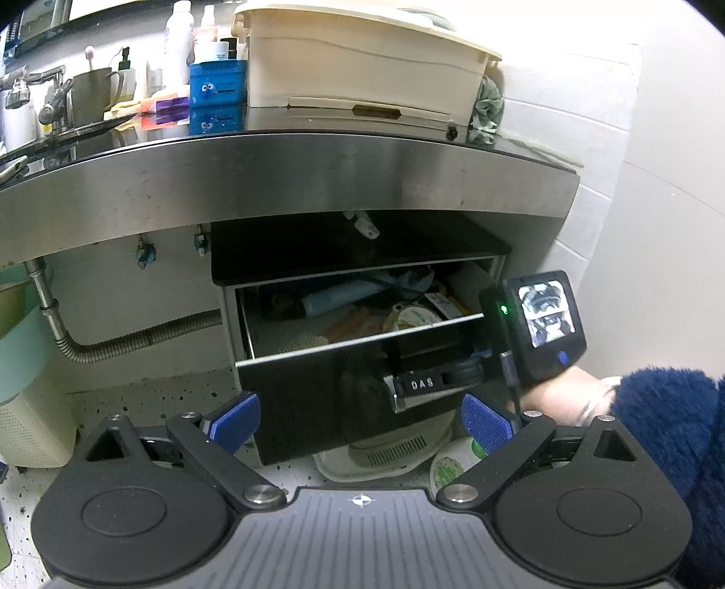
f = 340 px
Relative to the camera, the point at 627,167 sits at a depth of 12.2in.
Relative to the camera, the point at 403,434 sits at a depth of 28.5in.
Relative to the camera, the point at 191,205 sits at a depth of 9.2in.
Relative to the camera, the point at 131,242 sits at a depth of 25.6in.
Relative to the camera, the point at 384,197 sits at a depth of 11.7in.
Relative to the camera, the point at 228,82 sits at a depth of 15.9in.
